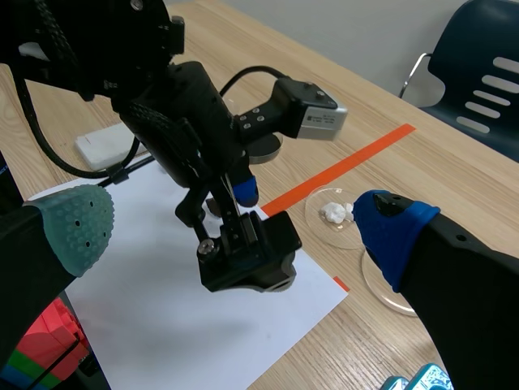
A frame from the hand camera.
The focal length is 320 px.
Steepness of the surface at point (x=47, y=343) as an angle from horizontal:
71°
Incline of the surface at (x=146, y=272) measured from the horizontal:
0°
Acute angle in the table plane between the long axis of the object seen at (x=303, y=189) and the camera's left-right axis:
39°
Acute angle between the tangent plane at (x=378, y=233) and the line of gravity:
2°
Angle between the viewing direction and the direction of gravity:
42°
